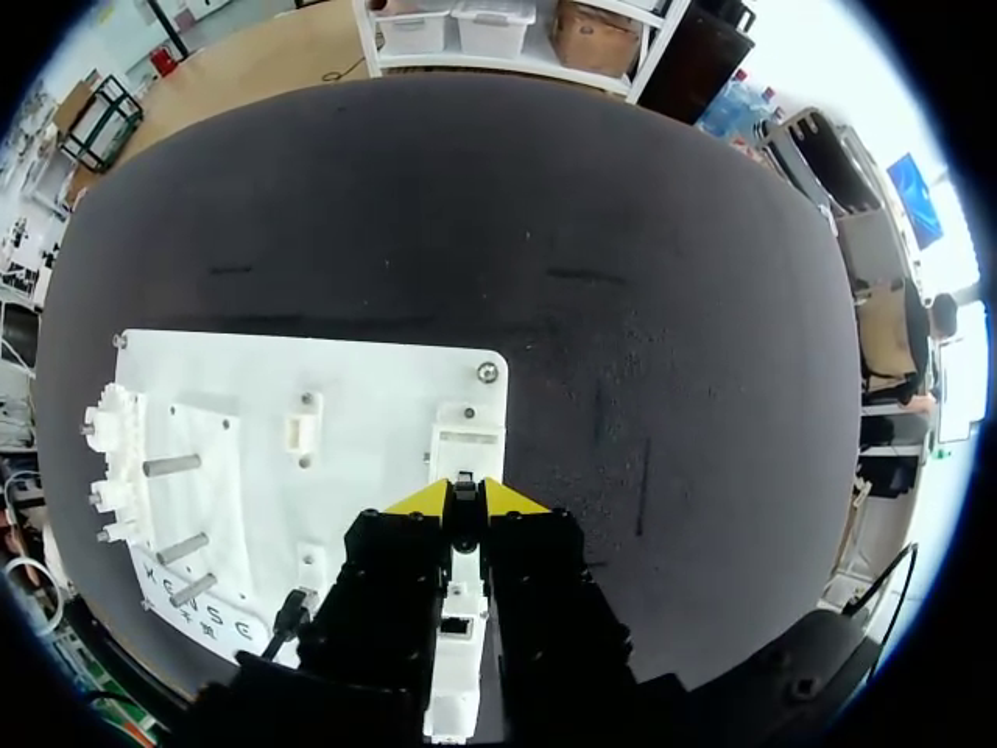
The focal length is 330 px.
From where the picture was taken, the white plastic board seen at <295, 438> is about 5.1 inches away.
